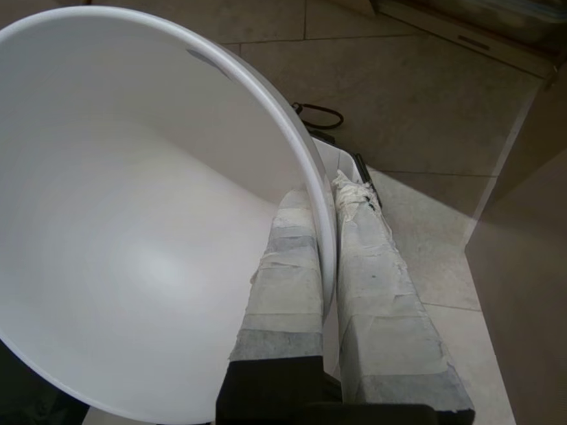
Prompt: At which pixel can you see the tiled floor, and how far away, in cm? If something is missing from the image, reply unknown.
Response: (432, 111), 104.8 centimetres

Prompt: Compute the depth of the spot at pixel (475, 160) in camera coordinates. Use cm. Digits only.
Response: 102.3

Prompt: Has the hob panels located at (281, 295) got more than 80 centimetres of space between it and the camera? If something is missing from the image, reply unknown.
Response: unknown

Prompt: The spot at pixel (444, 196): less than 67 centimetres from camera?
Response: nope

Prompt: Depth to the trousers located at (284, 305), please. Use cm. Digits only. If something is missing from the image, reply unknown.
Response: unknown

